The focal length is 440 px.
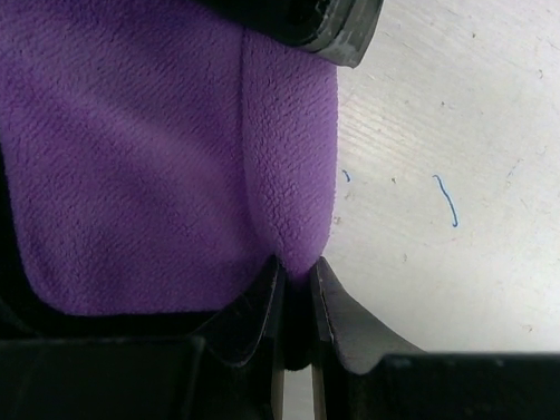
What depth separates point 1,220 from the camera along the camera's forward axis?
0.465ft

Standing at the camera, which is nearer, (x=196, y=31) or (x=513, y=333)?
(x=196, y=31)

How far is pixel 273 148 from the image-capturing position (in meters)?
0.131

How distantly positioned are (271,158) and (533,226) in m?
0.128

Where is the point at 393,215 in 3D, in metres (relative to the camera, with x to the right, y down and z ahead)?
(0.046, 0.002, 0.175)

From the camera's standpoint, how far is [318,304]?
10.1 centimetres

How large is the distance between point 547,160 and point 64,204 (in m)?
0.189

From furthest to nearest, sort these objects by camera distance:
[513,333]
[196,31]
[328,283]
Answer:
[513,333] → [196,31] → [328,283]

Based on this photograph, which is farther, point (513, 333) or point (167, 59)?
point (513, 333)

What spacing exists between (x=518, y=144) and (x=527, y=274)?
5.8 centimetres

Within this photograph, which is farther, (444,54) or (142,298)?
(444,54)

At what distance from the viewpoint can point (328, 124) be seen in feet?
0.435

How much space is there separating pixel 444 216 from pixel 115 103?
0.429 ft

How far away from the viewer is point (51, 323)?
0.146 meters

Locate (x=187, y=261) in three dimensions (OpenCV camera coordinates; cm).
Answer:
(-3.1, 1.7, 14.9)

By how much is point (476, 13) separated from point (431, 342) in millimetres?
137

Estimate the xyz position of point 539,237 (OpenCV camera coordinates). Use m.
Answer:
(0.114, 0.012, 0.187)

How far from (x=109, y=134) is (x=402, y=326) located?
13.4 centimetres

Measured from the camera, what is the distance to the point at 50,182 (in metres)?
0.140

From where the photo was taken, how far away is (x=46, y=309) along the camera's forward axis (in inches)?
5.75

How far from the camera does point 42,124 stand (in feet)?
0.447

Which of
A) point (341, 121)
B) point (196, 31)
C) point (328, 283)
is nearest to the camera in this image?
point (328, 283)

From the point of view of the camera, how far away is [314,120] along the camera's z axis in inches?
5.20
